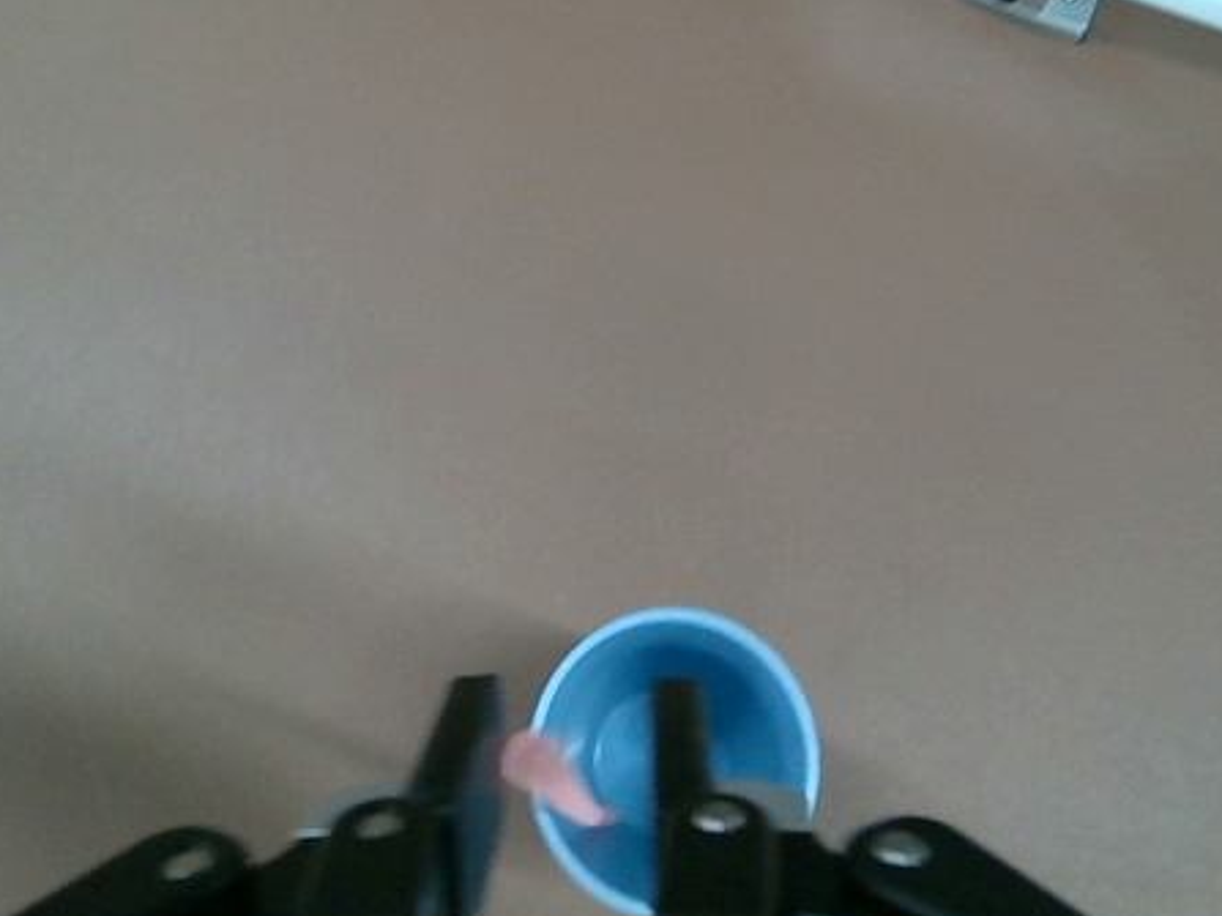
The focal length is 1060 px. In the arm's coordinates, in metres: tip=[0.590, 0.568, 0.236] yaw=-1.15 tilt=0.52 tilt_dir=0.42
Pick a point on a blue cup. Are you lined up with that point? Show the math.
Blue cup: pixel (597, 701)
Where the gripper would land: (609, 767)
Offset right in the image ≈ -0.004 m
Offset up in the image ≈ 0.021 m
Image right, in the arm's axes = (cos(yaw), sin(yaw)) = (cos(-1.15), sin(-1.15)) = (0.408, -0.913)
Image up, in the arm's axes = (-sin(yaw), cos(yaw)) = (0.913, 0.408)
Move = offset right · image right + offset up · image up = -0.004 · (0.408, -0.913) + 0.021 · (0.913, 0.408) = (0.018, 0.012) m
New position = tip + move = (0.590, 0.568) + (0.018, 0.012) = (0.608, 0.580) m
Length of the move = √(0.018² + 0.012²) = 0.022 m
Lined up (within 0.02 m)? 0.022 ≥ 0.02, so no
